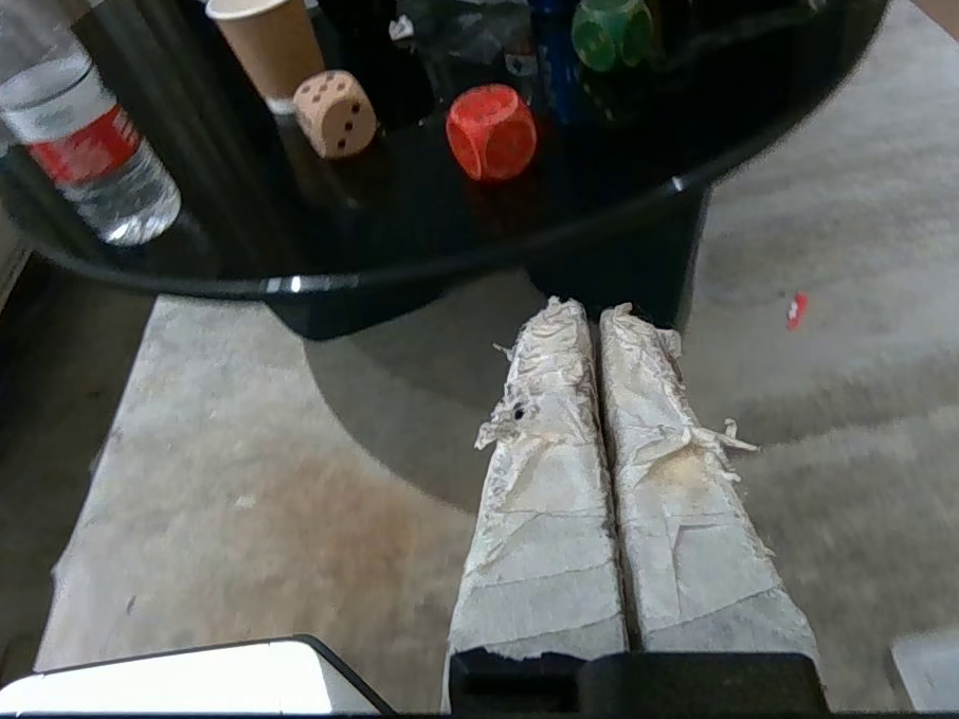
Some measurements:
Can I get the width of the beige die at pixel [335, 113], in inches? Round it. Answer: About 2 inches.
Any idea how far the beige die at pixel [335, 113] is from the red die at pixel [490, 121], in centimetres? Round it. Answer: About 14 centimetres.
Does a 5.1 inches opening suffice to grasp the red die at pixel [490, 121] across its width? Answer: Yes.
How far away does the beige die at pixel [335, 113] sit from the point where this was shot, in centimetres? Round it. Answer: About 53 centimetres.
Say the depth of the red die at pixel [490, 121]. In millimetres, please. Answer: About 468 millimetres.
